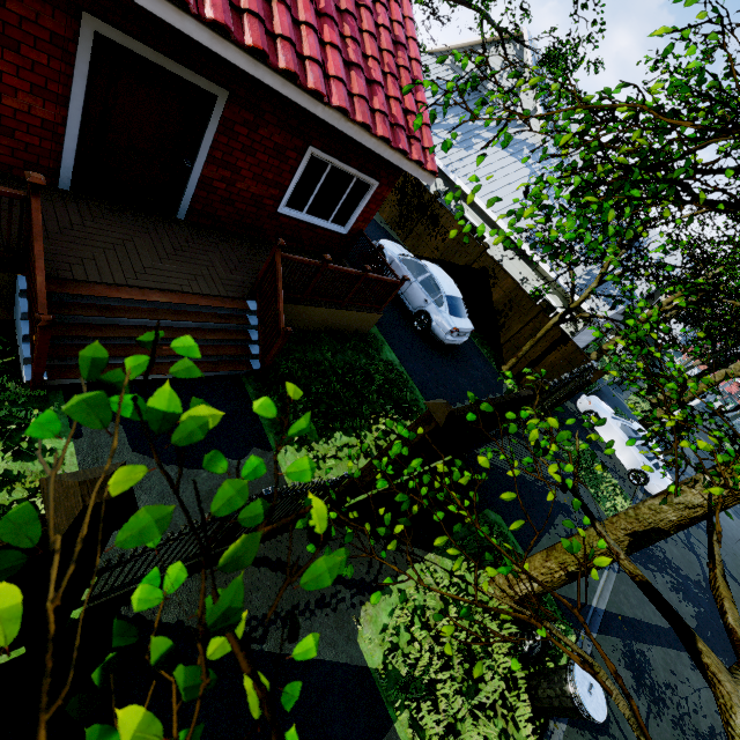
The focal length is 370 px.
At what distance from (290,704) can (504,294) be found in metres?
15.0

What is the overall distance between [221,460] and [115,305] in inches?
209

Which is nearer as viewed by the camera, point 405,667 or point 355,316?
point 405,667

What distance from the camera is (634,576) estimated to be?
1.67 m

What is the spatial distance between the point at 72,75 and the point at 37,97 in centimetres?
50

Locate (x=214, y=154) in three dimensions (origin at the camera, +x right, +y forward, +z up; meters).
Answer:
(-2.56, 6.10, 3.56)

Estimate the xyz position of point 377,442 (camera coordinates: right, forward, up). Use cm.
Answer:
(15, 715, -140)

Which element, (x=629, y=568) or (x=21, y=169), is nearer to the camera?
(x=629, y=568)

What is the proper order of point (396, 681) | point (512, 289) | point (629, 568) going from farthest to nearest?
point (512, 289), point (396, 681), point (629, 568)

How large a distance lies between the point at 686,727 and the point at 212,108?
1404 cm

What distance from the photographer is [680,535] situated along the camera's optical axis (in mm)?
14148

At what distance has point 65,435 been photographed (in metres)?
4.08

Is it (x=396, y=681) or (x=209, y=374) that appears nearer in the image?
(x=396, y=681)

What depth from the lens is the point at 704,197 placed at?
13.4ft

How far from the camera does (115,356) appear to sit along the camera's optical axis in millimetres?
4715

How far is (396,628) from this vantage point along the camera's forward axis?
197 inches

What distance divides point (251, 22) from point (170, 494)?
594 cm

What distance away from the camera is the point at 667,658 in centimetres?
841

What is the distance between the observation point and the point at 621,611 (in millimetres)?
8586

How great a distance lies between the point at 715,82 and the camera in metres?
3.62

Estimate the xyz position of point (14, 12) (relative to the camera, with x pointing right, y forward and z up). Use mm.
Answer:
(-3806, 3961, 3831)

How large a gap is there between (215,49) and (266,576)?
21.2 ft

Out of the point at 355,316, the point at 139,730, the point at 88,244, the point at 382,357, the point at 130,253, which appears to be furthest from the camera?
the point at 382,357
